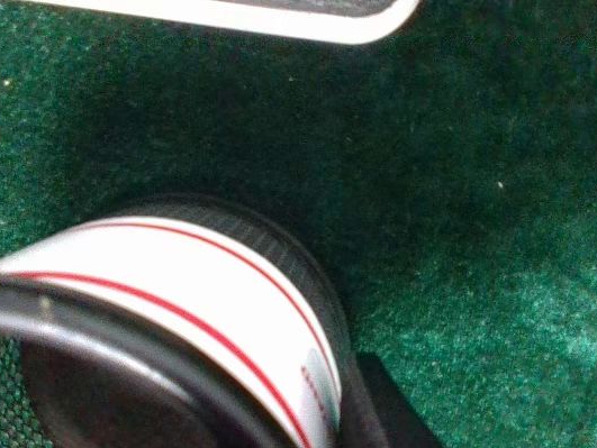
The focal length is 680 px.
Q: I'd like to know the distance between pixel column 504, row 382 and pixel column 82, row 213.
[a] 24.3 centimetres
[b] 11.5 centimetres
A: [b] 11.5 centimetres
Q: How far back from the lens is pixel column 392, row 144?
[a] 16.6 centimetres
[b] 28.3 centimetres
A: [a] 16.6 centimetres
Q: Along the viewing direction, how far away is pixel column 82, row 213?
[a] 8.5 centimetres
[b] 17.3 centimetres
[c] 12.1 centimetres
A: [b] 17.3 centimetres
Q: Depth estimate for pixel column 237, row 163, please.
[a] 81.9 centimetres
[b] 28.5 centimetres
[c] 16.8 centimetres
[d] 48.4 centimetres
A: [c] 16.8 centimetres
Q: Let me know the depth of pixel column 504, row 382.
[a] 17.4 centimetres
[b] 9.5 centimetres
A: [a] 17.4 centimetres
